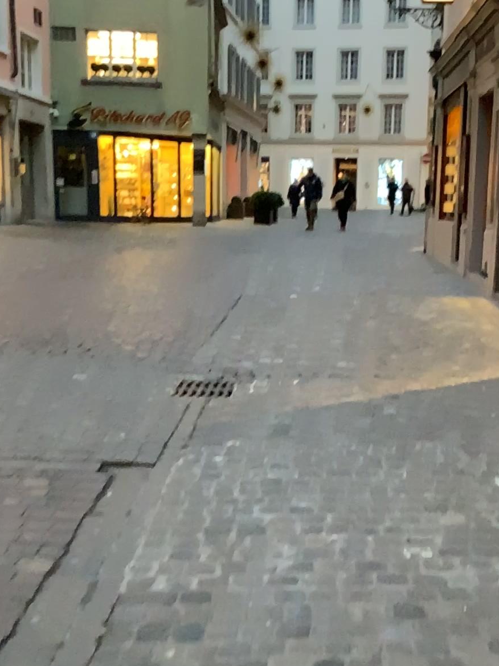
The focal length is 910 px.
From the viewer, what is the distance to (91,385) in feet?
15.9

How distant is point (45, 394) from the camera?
468 centimetres

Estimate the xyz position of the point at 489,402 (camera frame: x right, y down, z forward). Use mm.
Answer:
(1256, 365, 4701)

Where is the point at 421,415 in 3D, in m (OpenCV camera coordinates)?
(0.86, 0.42, 4.54)

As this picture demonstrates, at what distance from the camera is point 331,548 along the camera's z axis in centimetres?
307

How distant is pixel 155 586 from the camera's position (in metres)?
2.79

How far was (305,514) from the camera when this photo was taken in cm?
338

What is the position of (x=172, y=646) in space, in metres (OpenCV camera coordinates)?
(-0.20, 0.84, 2.44)

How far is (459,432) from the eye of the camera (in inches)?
170

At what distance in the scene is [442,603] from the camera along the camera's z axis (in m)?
2.65

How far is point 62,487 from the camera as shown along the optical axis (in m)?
3.61

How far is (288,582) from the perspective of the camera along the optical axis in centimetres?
281
